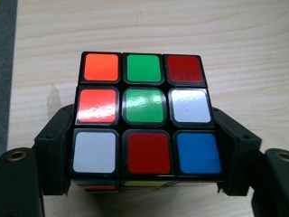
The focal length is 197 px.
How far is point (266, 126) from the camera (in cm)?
14.1
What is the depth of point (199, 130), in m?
0.078
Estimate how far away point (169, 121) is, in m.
0.079
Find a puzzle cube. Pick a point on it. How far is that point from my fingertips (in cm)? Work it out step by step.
Where the fingertips would meet: at (138, 121), depth ≈ 11.4 cm
Puzzle cube: at (143, 112), depth ≈ 8.0 cm
Forward = object depth - fingertip depth = 8.0 - 11.4 = -3.4 cm
Right of the fingertips ≈ -0.1 cm
Down from the fingertips ≈ -0.6 cm
Straight-line distance = √(forward² + right² + down²) = √((-3.4)² + (-0.1)² + (-0.6)²) = 3.5 cm
